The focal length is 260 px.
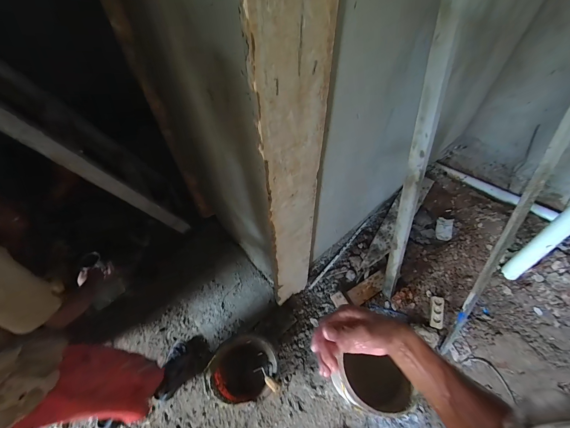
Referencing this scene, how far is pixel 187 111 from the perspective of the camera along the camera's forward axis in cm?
96.0

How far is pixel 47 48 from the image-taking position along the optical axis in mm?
1235

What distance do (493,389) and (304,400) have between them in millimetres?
890

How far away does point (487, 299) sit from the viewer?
143.9cm

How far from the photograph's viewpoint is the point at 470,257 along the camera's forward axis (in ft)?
5.092

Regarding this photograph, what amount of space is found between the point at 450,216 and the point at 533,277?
50.9cm

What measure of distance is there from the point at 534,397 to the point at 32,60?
1.960 meters

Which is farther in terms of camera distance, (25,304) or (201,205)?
(201,205)

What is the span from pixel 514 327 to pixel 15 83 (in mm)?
2552

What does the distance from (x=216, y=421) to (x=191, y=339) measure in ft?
1.238

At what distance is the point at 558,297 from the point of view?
1401mm

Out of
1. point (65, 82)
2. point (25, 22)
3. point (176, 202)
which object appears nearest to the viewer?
point (25, 22)

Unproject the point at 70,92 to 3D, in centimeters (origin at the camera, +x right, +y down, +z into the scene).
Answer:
(-110.9, -63.0, 136.5)

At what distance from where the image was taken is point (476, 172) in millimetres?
2126

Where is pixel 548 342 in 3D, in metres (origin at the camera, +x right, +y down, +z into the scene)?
(1.285, 0.626, 1.290)

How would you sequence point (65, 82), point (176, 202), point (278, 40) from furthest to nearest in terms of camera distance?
point (176, 202), point (65, 82), point (278, 40)

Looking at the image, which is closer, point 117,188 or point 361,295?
point 117,188

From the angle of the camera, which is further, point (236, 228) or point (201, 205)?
point (201, 205)

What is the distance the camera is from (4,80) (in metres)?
1.062

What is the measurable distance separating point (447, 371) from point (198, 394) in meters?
1.286

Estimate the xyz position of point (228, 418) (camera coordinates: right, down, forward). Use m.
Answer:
(-0.257, 0.934, 1.208)

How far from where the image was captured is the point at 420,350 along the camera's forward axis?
391 millimetres

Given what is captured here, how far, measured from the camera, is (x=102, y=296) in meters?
1.237
